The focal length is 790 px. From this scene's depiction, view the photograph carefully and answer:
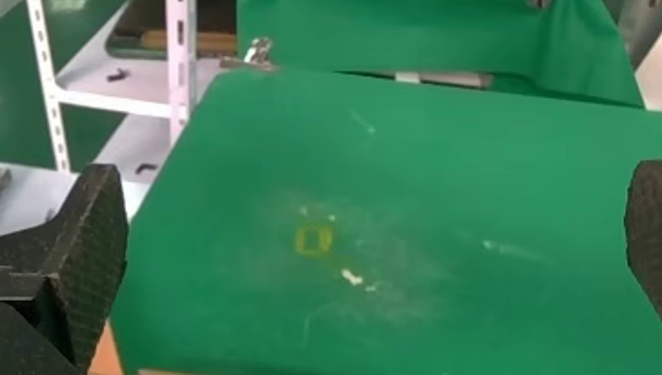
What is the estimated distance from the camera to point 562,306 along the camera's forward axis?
0.637m

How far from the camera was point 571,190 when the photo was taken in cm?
75.8

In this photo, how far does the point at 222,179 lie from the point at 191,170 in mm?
32

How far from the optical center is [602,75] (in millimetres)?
1306

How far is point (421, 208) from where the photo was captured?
28.50 inches

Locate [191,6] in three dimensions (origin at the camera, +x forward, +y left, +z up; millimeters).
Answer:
(779, 139, 181)

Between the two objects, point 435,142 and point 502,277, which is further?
point 435,142

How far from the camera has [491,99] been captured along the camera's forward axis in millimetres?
884

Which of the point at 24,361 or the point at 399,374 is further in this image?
the point at 399,374

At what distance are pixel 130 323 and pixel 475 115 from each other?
438 millimetres

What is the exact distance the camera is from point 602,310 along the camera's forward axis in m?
0.637

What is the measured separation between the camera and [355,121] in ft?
2.720

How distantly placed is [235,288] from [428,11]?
0.815 m

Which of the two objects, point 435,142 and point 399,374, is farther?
point 435,142

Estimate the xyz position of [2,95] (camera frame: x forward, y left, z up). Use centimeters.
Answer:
(224.3, 94.3, 26.5)

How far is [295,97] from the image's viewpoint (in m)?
0.861

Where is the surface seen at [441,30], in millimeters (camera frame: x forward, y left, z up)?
(1330, -186, 268)

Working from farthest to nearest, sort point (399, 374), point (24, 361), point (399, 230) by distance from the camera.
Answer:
point (399, 230)
point (399, 374)
point (24, 361)

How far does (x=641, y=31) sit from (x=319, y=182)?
1.436m

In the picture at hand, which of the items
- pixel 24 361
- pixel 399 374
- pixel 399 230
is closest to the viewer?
pixel 24 361

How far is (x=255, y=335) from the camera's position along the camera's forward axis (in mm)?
593

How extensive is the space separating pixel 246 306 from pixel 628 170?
415 mm

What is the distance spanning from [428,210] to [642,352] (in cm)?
21.3
